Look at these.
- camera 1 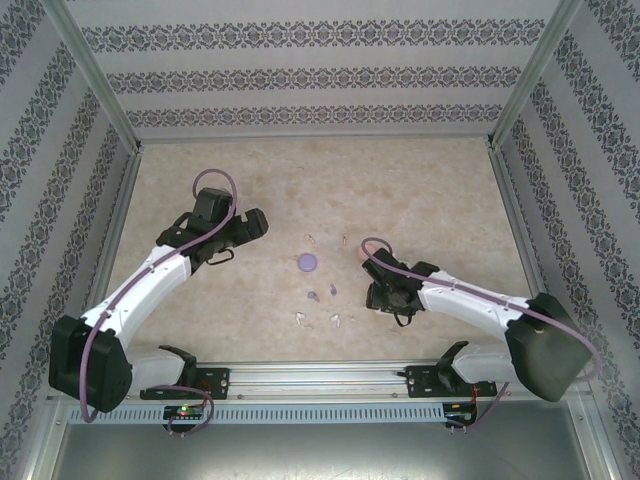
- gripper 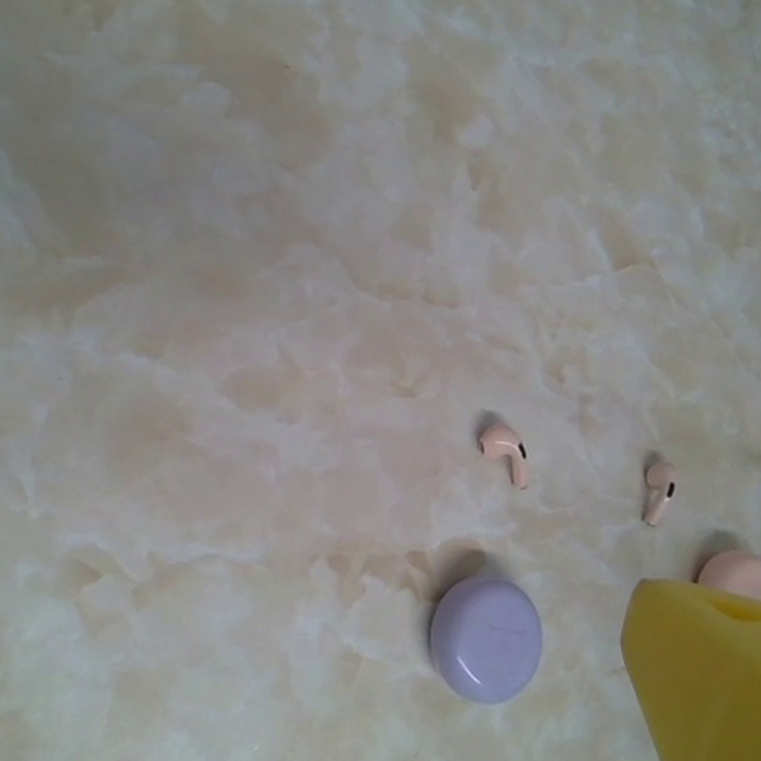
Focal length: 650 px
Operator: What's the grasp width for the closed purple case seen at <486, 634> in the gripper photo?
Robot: 0.048 m
